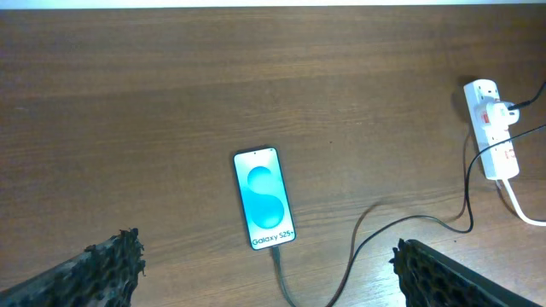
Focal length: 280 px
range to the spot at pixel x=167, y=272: 16 in
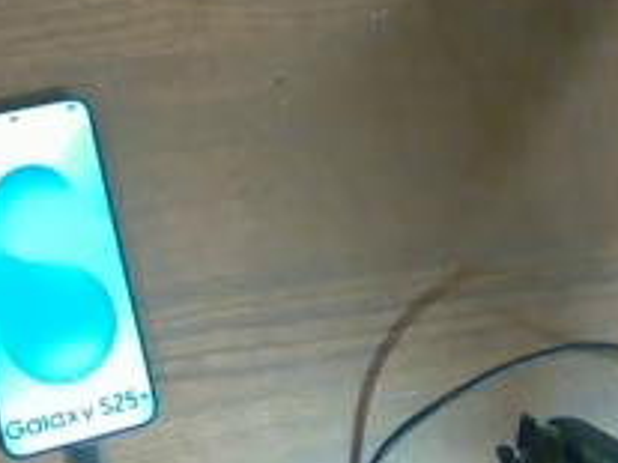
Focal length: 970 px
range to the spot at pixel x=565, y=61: 23 in
